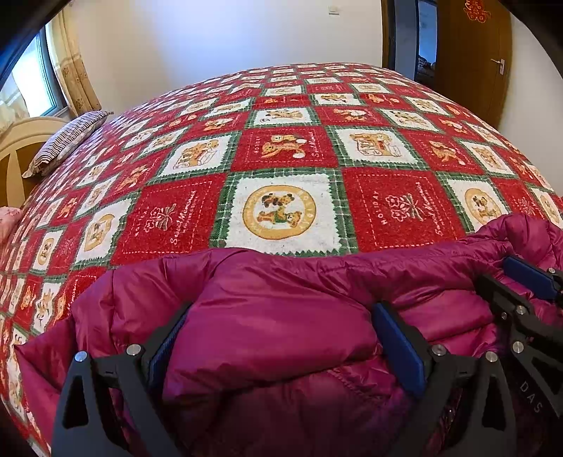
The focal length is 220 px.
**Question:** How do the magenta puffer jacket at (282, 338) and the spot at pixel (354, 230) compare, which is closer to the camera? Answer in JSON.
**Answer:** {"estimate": "magenta puffer jacket at (282, 338)"}

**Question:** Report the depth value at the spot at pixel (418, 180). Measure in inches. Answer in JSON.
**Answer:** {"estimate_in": 6.3}

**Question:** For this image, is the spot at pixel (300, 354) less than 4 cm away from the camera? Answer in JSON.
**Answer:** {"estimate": false}

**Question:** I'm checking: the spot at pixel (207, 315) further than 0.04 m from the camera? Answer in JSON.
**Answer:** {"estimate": true}

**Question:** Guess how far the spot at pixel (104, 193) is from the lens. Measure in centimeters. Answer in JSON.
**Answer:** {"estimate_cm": 22.3}

